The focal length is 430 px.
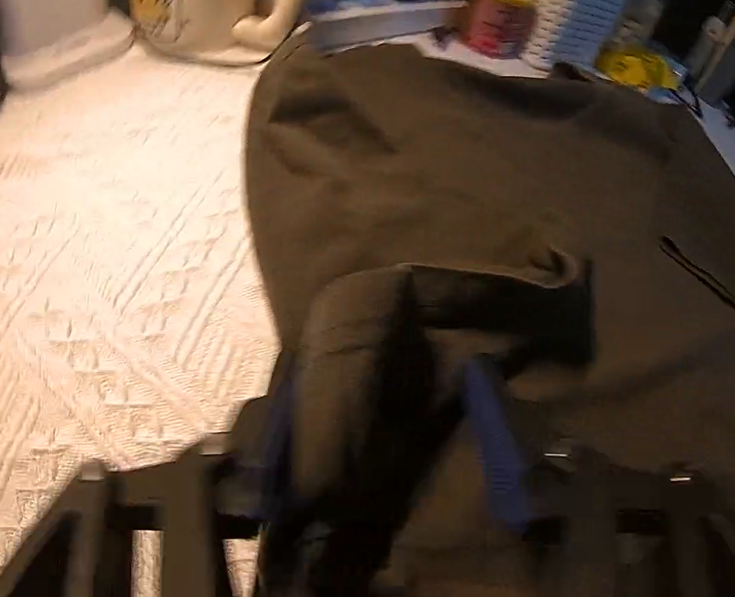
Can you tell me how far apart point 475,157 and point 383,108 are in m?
0.061

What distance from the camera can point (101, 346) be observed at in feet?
0.486

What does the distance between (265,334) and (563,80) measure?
0.900ft

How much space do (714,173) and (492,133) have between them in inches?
8.44

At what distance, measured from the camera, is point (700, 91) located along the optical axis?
1.356ft

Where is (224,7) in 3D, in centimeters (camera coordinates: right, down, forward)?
(-10.1, -19.1, 22.4)

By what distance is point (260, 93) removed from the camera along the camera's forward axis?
20.2 cm

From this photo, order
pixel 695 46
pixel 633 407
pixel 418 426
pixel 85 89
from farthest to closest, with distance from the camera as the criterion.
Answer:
pixel 695 46
pixel 85 89
pixel 633 407
pixel 418 426

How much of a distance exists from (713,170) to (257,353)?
36.9 centimetres

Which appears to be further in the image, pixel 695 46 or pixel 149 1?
pixel 695 46

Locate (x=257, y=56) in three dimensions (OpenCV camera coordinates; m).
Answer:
(-0.078, -0.163, 0.249)

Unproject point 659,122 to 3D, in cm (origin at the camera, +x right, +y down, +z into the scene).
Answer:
(25.1, -14.6, 27.7)

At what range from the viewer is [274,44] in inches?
9.58

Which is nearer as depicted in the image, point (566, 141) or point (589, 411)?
point (589, 411)

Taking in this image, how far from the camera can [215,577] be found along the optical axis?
0.162ft

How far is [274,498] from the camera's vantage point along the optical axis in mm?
72

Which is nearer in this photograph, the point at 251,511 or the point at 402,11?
the point at 251,511

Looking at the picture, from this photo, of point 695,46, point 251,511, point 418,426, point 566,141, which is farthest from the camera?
point 695,46

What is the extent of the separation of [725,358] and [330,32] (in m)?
0.351

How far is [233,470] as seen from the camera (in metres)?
0.074

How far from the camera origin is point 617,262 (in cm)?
20.8

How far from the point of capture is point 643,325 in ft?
0.620
